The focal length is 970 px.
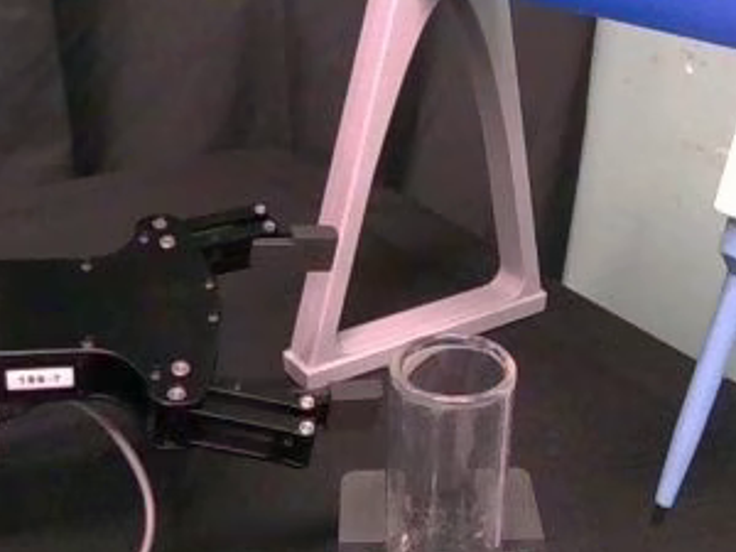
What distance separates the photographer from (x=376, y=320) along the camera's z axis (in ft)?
1.93

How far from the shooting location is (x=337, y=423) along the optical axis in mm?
334

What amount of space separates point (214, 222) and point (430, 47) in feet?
1.91

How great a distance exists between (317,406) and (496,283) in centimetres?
29.0

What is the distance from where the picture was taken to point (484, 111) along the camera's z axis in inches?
20.61

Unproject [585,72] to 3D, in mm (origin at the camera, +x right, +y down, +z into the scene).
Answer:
(218, -205, 959)

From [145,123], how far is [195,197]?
0.325 feet

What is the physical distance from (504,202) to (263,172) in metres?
0.29

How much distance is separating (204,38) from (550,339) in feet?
1.32

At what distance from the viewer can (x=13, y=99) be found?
723 mm

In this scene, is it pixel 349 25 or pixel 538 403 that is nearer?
pixel 538 403

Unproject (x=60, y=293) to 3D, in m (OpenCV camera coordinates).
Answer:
(-0.106, 0.006, 0.333)

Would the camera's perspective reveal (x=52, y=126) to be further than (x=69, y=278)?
Yes

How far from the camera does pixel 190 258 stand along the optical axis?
0.36 meters

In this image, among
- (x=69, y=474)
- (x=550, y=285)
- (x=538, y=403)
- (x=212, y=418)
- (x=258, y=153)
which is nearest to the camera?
(x=212, y=418)

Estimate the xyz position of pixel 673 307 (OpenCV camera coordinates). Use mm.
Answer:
(304, 31, 970)

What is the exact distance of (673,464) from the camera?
0.32 metres

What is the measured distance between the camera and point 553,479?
1.479 feet

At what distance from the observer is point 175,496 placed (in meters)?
0.43

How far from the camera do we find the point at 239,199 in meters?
0.74

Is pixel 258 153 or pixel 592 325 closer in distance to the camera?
pixel 592 325

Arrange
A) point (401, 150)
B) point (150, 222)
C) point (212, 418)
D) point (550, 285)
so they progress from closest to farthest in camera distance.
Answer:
point (212, 418) < point (150, 222) < point (550, 285) < point (401, 150)

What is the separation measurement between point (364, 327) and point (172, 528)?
171 mm
